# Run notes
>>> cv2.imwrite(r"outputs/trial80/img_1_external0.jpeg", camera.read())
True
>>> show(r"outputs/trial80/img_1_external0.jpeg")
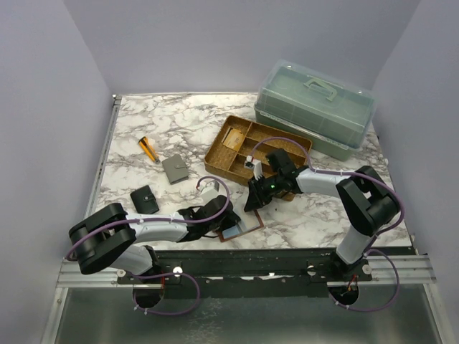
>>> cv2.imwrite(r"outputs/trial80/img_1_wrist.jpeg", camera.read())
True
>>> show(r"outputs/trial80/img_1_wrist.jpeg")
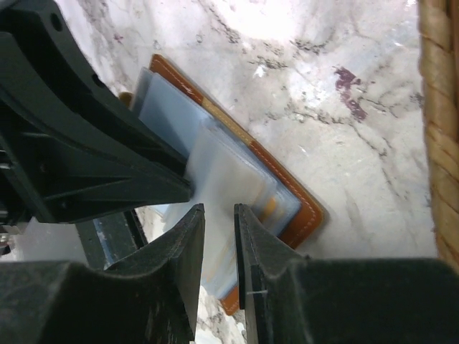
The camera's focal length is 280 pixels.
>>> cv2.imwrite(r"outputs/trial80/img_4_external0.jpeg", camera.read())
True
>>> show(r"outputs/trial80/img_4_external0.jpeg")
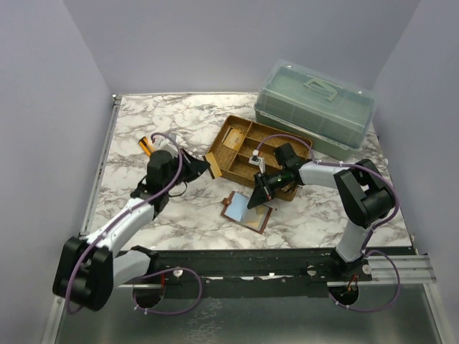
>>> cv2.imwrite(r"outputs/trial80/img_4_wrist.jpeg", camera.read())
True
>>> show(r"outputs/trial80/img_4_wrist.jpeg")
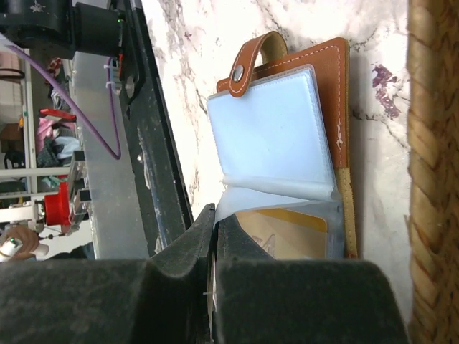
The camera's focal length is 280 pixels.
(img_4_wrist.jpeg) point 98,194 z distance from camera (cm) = 65.8
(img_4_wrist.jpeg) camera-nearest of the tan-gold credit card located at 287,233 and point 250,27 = tan-gold credit card located at 287,233
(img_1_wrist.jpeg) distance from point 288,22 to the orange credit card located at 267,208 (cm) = 9.4
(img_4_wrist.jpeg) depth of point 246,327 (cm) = 2.9
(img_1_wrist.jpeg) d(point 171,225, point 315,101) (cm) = 13.9
